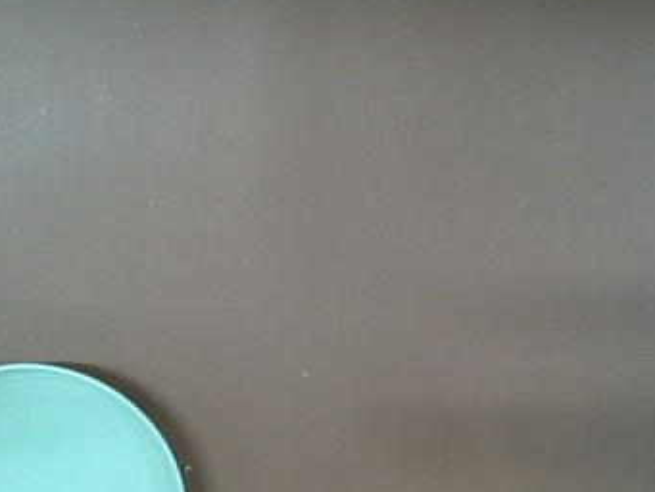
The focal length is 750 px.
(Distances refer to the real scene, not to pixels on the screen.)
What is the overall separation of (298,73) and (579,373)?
26.8 centimetres

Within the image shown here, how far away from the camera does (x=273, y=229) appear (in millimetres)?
489

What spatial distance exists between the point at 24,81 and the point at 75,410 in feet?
0.712

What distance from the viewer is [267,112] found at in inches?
19.03

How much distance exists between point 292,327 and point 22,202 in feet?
0.643

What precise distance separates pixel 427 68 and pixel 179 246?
0.195 meters

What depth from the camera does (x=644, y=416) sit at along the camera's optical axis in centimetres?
48.8

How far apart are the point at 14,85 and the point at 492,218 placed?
0.319 m

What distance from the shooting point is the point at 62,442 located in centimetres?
49.7

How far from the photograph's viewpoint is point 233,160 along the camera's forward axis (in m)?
0.487

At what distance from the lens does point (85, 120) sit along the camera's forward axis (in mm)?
489

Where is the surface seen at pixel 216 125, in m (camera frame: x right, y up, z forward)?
(-0.071, 0.076, 0.485)

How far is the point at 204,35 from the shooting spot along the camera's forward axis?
481 mm

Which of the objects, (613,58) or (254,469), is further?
(254,469)

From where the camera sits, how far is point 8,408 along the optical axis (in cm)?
49.5

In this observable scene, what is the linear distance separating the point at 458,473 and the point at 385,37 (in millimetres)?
290

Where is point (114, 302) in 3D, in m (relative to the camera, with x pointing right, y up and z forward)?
(-0.142, -0.038, 0.497)

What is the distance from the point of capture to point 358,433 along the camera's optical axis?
0.497m

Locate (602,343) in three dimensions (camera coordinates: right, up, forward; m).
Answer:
(0.182, -0.064, 0.485)
